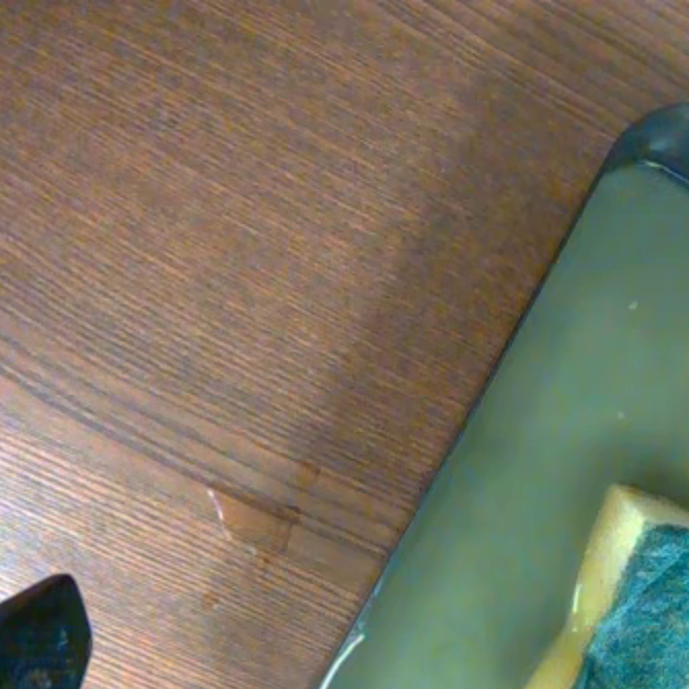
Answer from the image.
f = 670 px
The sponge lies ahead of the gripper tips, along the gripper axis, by 9 cm.
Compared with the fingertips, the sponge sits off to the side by 8 cm right.
